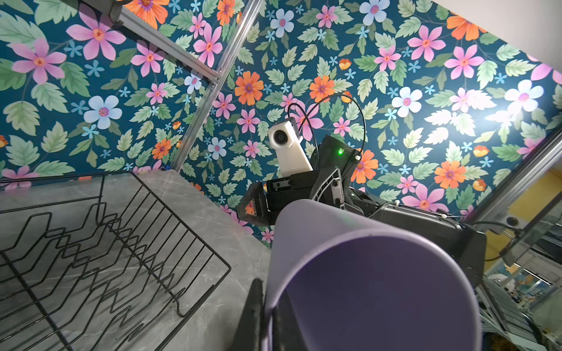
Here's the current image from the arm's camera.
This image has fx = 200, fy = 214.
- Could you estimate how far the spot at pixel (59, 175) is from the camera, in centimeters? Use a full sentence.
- The camera sees the spot at pixel (59, 175) at a depth of 46.7 cm.
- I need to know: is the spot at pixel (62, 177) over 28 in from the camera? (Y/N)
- N
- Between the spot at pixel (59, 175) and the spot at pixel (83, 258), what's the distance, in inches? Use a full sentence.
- The straight-line distance between the spot at pixel (59, 175) and the spot at pixel (83, 258) is 9.4 in.
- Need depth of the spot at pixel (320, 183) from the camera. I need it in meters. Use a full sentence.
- The spot at pixel (320, 183) is at a depth of 0.229 m.
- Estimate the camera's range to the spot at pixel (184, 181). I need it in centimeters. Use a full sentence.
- Along the camera's viewing axis, the spot at pixel (184, 181) is 81.4 cm out.
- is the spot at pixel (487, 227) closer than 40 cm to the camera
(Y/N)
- N
